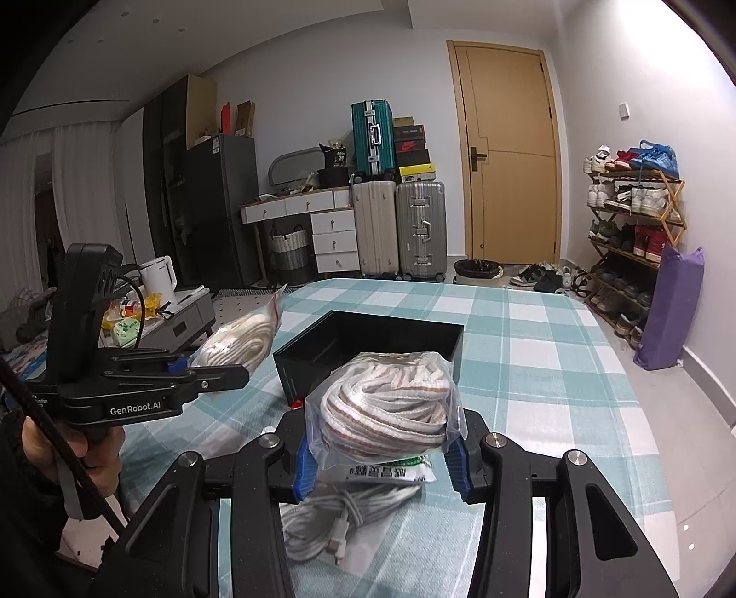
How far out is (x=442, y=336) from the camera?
0.34 meters

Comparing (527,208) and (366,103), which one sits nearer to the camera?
(366,103)

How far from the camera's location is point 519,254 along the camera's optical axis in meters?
2.41

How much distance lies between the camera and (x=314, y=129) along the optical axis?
2124mm

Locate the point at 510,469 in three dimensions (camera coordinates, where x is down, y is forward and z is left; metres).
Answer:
(0.040, 0.061, -0.034)

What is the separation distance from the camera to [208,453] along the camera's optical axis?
0.799 ft

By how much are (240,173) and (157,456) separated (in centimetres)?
265.2

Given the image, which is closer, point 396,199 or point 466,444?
point 466,444

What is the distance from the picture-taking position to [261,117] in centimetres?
214.1

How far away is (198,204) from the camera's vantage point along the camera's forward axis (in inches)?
83.98

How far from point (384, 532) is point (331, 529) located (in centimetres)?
4.2

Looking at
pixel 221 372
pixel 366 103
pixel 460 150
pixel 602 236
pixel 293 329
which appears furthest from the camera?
pixel 460 150

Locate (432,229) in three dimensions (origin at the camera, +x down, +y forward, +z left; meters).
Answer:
(-0.664, 2.012, -0.381)

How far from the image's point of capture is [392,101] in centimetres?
192.7

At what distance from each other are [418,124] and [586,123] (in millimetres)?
1414

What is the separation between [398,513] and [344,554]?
58 millimetres

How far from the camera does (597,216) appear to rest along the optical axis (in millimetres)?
1355
